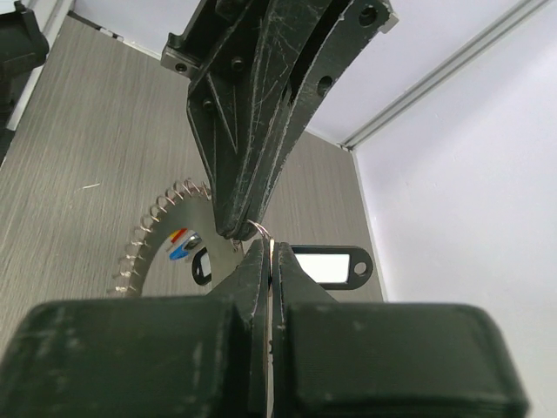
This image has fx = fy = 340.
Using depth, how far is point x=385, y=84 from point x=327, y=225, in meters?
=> The real-world distance between point x=385, y=84 and point x=327, y=225 is approximately 0.384 m.
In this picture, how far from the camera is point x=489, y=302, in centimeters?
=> Relative to the camera, point x=489, y=302 sits at a depth of 61.1 cm.
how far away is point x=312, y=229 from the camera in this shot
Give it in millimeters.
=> Relative to the camera, point x=312, y=229 sits at a depth of 706 mm.
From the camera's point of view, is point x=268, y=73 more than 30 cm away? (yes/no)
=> No
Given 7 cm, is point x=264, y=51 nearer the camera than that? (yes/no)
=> No
